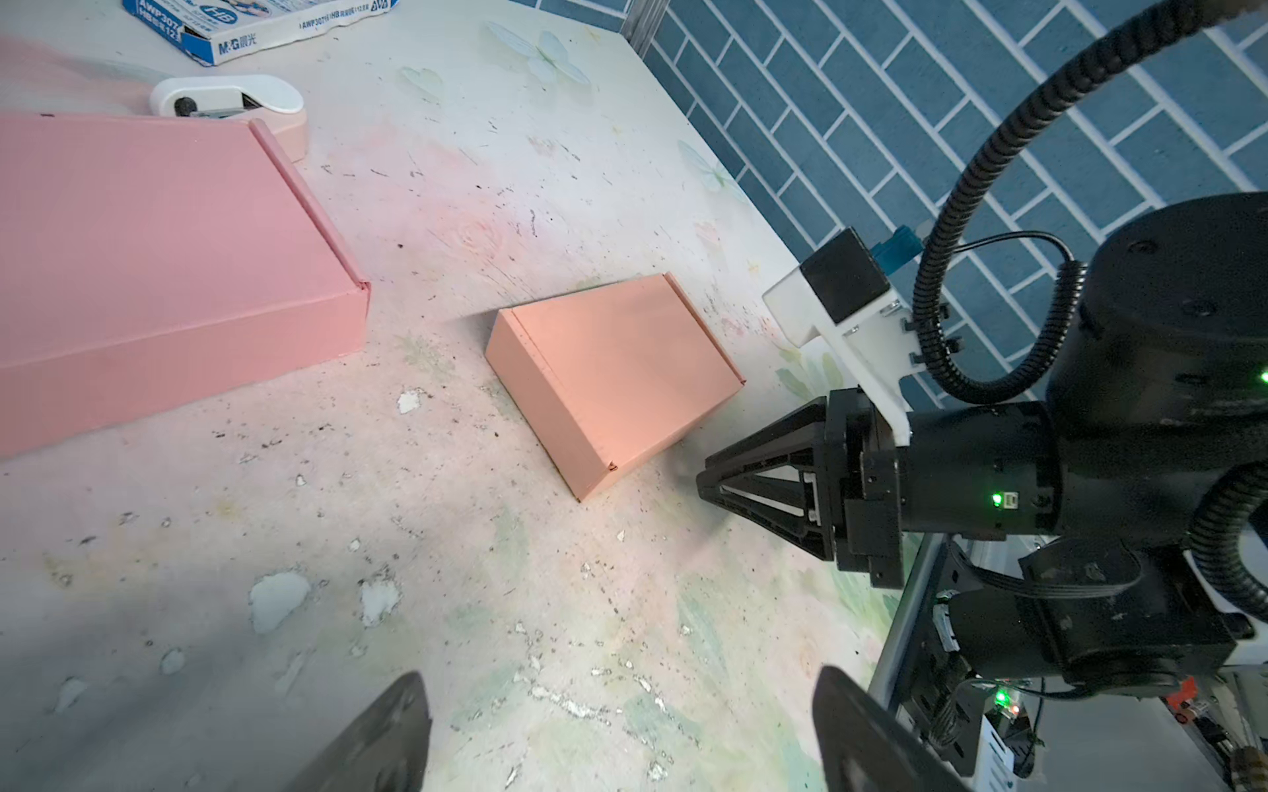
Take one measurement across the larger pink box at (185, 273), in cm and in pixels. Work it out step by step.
Physical size ≈ 12.1 cm
Edges: (185, 120), (185, 403)
Size in the image = 403 - 120 = 283 px
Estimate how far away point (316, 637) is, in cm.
17.6
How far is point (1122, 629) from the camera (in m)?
0.268
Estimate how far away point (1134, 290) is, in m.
0.134
